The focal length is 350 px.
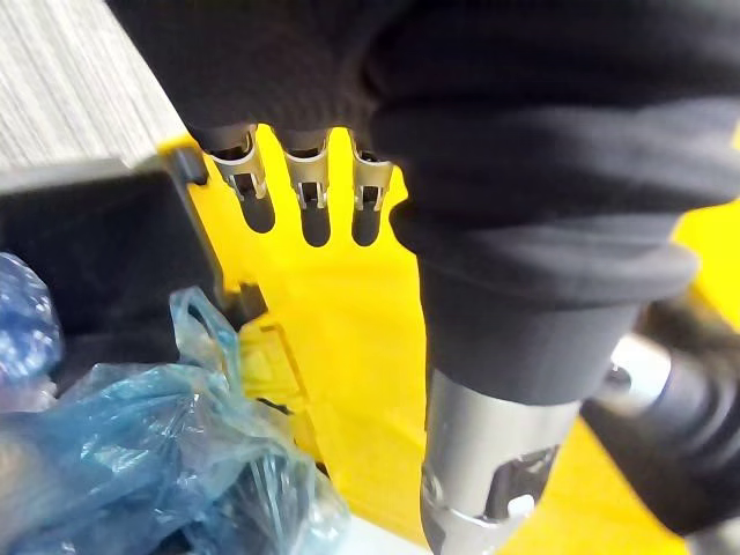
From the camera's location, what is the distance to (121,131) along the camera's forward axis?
59.6 centimetres

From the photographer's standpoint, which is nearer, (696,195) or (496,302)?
(696,195)

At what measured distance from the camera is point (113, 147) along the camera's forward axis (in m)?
0.583

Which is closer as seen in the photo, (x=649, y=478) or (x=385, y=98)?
(x=385, y=98)

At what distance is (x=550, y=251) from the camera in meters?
0.061

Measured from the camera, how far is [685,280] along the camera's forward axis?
0.070 m

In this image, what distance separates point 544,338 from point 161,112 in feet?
2.676

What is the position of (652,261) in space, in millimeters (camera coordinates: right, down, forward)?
(53, -5, 67)

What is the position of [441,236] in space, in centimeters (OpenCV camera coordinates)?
(1.2, -1.0, 6.9)

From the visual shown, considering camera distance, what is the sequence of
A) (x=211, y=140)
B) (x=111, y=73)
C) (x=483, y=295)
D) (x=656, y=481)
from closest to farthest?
(x=483, y=295)
(x=211, y=140)
(x=656, y=481)
(x=111, y=73)

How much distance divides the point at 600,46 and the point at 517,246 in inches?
1.20

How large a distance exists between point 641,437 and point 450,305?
170 mm

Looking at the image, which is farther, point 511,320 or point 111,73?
point 111,73

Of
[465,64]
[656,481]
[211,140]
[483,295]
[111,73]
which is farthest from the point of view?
[111,73]

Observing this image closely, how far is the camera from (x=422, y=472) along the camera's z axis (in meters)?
0.125

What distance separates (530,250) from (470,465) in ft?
0.239

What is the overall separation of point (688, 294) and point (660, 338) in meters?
0.026

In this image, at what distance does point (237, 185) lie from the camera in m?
0.144

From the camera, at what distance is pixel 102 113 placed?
1.874 feet

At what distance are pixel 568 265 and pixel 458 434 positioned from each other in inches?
2.43

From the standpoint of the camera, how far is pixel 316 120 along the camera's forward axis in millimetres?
76

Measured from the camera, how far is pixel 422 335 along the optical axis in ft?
0.837

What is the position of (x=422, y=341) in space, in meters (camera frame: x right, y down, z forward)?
(0.032, 0.039, 0.257)
